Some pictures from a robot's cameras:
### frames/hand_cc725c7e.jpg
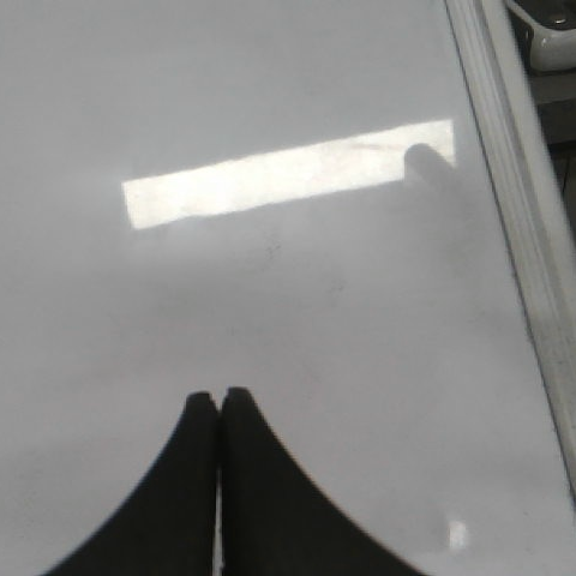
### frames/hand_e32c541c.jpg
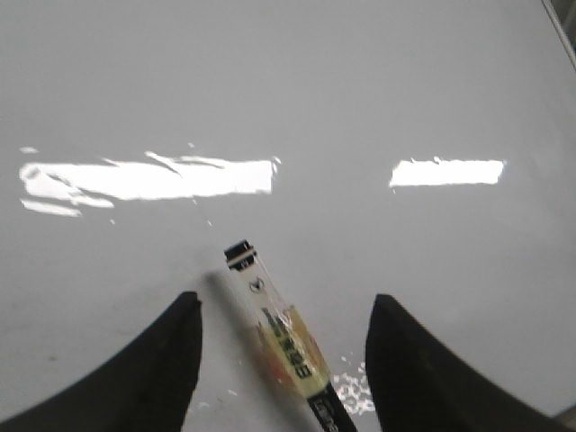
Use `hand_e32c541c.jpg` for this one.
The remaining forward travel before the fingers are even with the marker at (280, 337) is 77mm.
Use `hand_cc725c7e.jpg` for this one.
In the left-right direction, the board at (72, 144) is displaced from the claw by 58mm left.
